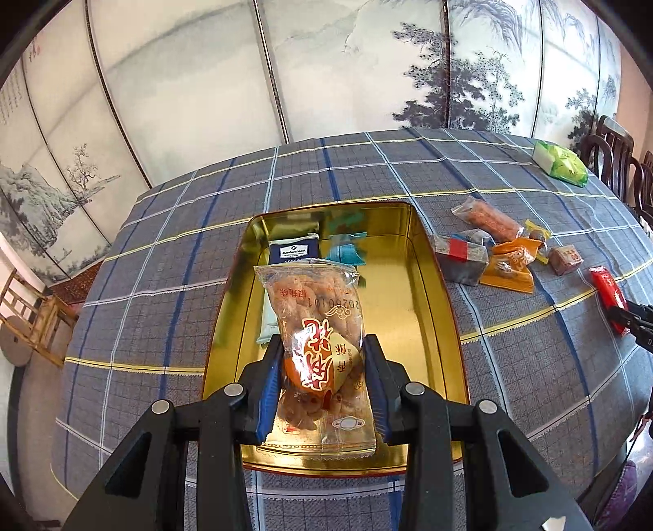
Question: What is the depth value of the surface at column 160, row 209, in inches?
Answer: 17.0in

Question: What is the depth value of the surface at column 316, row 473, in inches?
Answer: 4.3in

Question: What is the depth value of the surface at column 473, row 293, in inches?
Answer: 8.7in

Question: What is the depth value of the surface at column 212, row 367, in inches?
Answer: 6.4in

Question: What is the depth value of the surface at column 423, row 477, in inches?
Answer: 1.6in

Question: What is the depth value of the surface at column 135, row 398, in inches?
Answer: 7.5in

